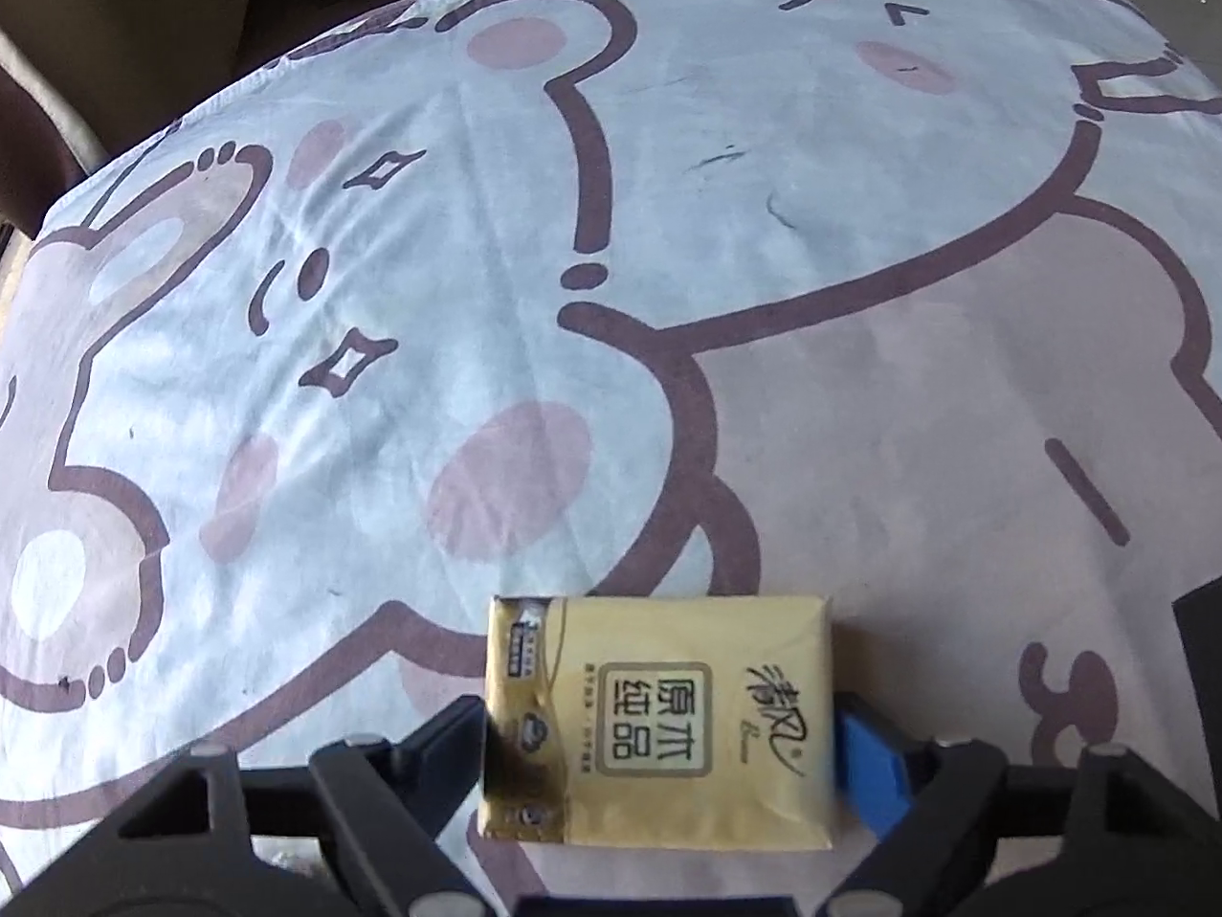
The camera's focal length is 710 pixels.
Q1. Estimate the yellow tissue pack at 644,720's real width, not how big it looks in the image.
A1. about 62 mm

